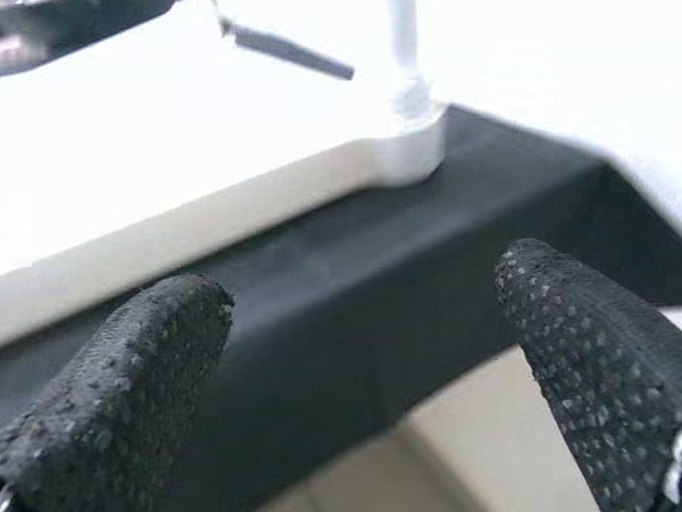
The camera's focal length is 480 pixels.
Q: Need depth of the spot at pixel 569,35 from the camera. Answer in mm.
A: about 312 millimetres
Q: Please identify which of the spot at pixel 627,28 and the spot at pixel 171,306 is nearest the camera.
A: the spot at pixel 171,306
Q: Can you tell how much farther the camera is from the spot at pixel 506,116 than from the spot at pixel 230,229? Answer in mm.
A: about 128 millimetres
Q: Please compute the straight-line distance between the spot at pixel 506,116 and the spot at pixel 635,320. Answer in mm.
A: about 347 millimetres
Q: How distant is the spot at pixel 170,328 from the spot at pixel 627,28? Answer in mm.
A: about 321 millimetres
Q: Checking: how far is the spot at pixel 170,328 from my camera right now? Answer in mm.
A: about 75 millimetres
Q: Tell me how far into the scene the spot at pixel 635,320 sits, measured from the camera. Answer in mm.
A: about 69 millimetres
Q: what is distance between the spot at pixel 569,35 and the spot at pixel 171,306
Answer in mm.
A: about 333 millimetres
